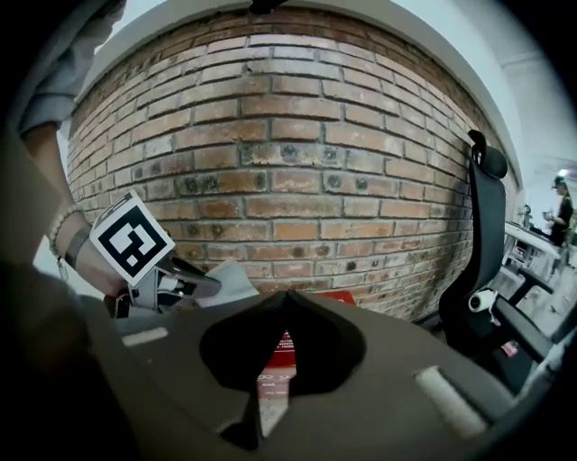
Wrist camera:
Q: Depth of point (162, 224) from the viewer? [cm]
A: 31.1 centimetres
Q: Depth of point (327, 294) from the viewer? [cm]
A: 37.1 centimetres
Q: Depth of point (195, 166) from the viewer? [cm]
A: 27.7 centimetres
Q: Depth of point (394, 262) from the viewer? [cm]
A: 40.3 centimetres
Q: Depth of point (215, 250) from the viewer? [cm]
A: 34.5 centimetres
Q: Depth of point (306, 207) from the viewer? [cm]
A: 32.6 centimetres
